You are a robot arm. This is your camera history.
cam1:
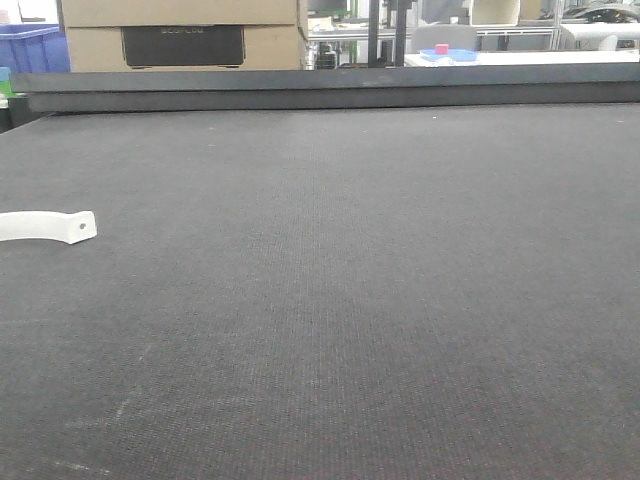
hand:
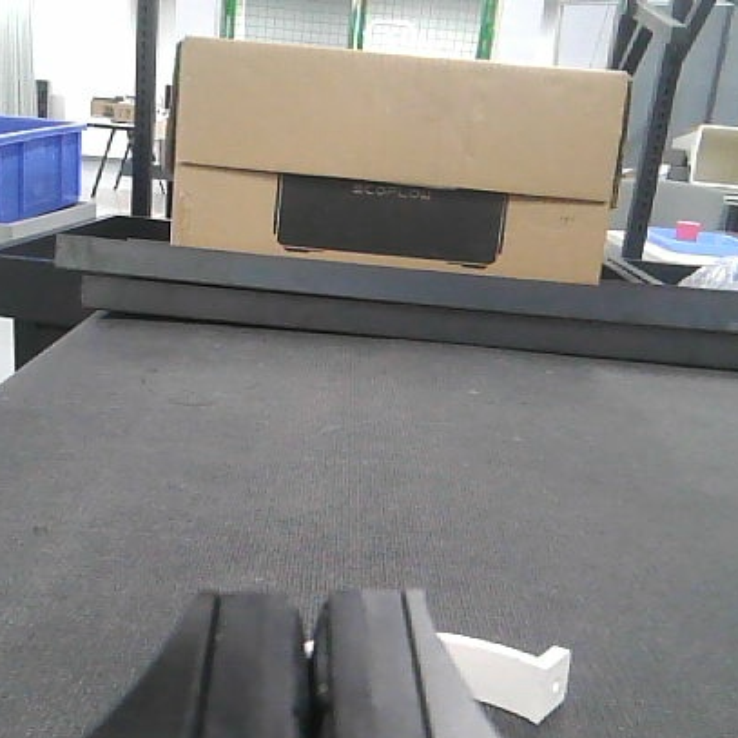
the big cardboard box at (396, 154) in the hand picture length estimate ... 46.9 cm
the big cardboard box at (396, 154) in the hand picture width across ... 21.2 cm
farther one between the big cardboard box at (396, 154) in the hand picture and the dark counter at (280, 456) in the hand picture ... The big cardboard box
